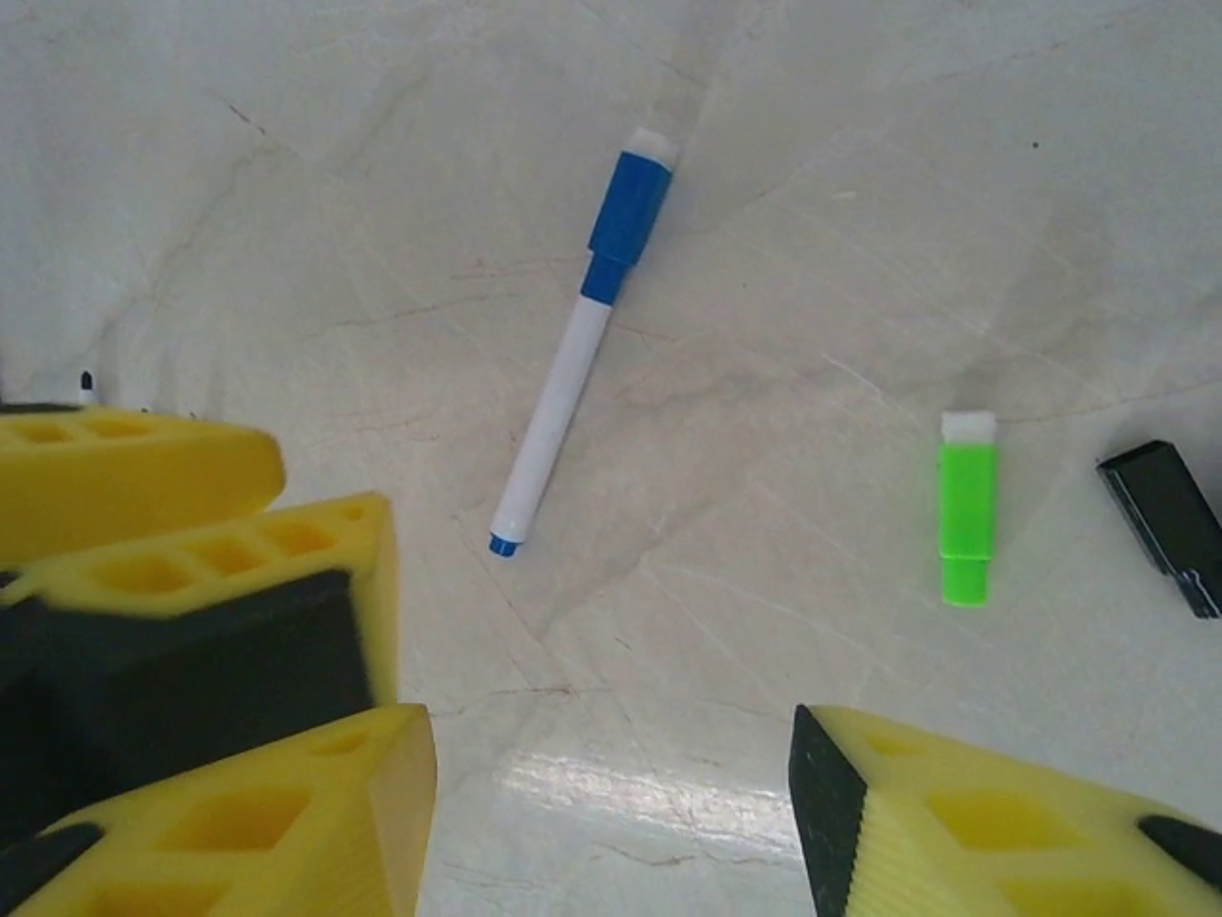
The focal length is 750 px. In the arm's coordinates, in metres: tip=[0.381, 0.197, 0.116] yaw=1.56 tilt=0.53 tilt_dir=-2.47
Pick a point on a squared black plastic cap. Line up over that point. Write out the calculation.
Squared black plastic cap: pixel (1148, 478)
Going straight down, the gripper lands at: (752, 580)
Offset right in the image ~ 0.079 m
Offset up in the image ~ 0.028 m
Image right, in the arm's axes = (cos(yaw), sin(yaw)) = (cos(1.56), sin(1.56)) = (0.011, 1.000)
Image up, in the arm's axes = (-sin(yaw), cos(yaw)) = (-1.000, 0.011)
Move = offset right * image right + offset up * image up = 0.079 * (0.011, 1.000) + 0.028 * (-1.000, 0.011) = (-0.027, 0.079) m
Target = tip + move = (0.381, 0.197) + (-0.027, 0.079) = (0.354, 0.276) m
Length of the move = sqrt((-0.027)**2 + 0.079**2) = 0.083 m
Lined up before the move (within 0.02 m)? 0.083 >= 0.02, so no
